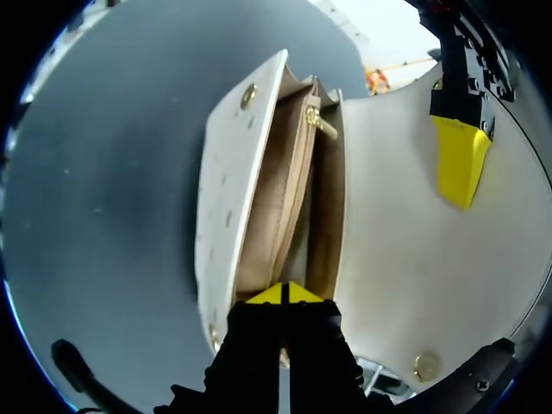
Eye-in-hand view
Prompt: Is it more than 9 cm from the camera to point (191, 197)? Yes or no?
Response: yes

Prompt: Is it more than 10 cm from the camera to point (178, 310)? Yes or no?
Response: yes

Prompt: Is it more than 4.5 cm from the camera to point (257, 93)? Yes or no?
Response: yes

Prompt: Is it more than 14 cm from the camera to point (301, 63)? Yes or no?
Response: yes

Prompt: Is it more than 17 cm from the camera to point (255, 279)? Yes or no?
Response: no

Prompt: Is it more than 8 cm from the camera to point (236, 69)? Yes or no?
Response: yes

